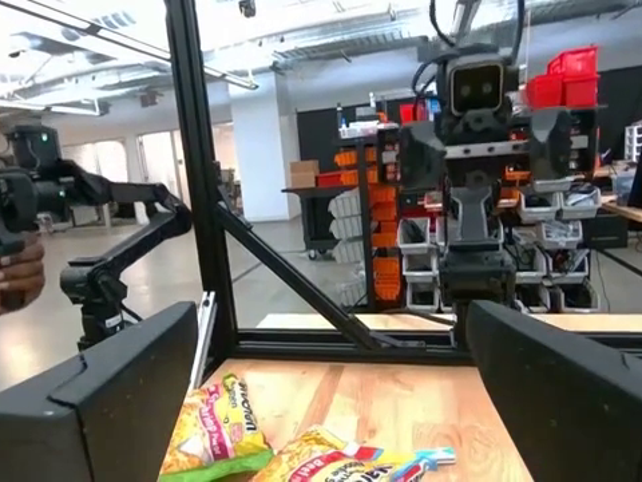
right or left: gripper position relative to the yellow ramen packet at (x=217, y=446) in the photo?
A: right
B: left
A
From the viewpoint of the camera, is the yellow ramen packet at (x=217, y=446) to the right or left of the beef ramen packet at (x=318, y=459)?
A: right
B: left
B
Does a forward translation of 9 inches leave the gripper's fingertips short of the point level with the beef ramen packet at (x=318, y=459)?
A: No
B: Yes
A
